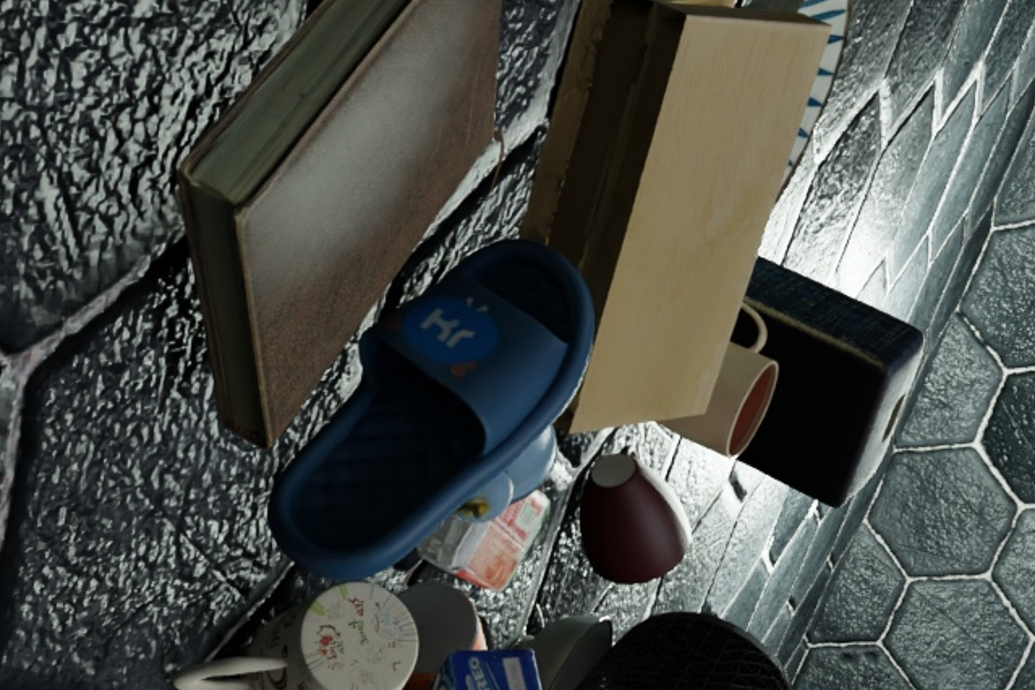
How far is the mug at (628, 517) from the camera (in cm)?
118.6
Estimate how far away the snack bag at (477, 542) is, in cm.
96.8
